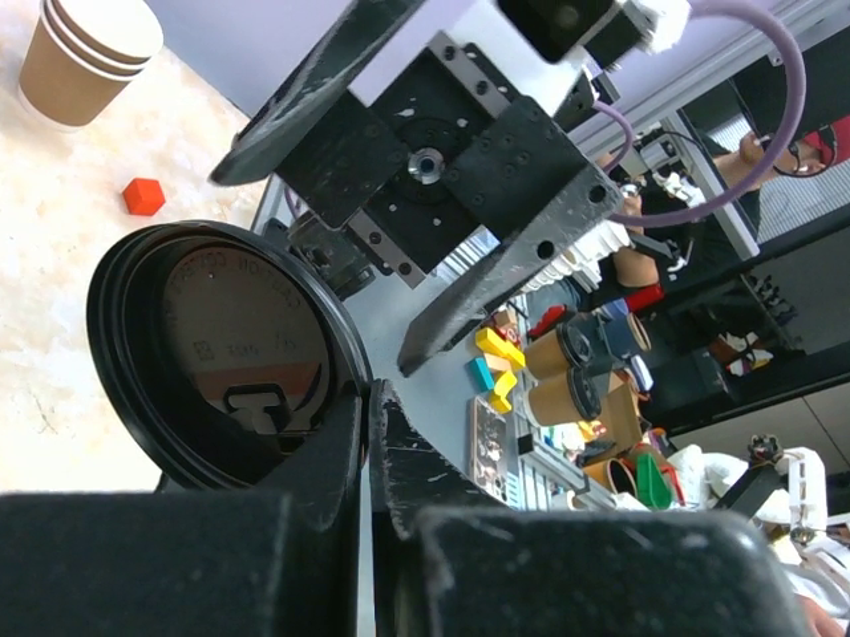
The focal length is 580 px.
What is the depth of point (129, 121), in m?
0.587
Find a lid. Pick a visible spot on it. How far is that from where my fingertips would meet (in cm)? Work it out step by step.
Where the fingertips would meet: pixel (367, 393), depth ~ 14.9 cm
Lid: pixel (587, 401), depth ~ 93.1 cm
Forward = object depth - fingertip depth = 93.1 - 14.9 = 78.2 cm
Right of the fingertips ~ 35.7 cm
Down from the fingertips ~ 11.5 cm
Straight-line distance = sqrt(forward**2 + right**2 + down**2) = sqrt(78.2**2 + 35.7**2 + 11.5**2) = 86.7 cm
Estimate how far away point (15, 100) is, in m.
0.498
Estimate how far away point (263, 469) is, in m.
0.178
